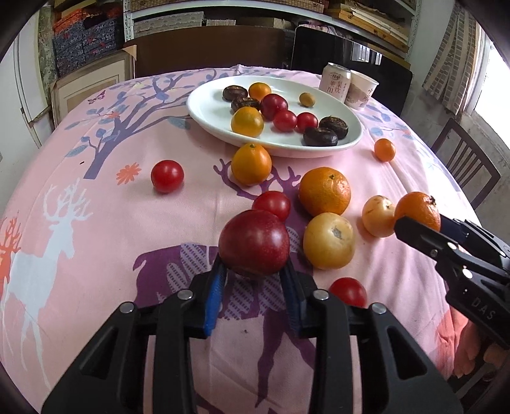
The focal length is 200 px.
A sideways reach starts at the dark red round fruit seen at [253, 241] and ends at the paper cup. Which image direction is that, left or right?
right
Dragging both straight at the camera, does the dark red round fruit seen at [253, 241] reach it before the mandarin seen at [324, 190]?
yes
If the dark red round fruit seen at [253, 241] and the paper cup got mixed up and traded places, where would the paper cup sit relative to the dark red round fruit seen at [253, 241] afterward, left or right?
left
